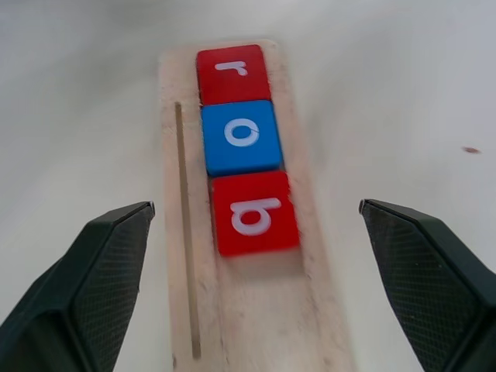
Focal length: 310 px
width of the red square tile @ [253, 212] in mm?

30 mm

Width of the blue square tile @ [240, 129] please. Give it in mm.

31 mm

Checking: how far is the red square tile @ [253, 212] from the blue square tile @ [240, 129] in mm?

37 mm

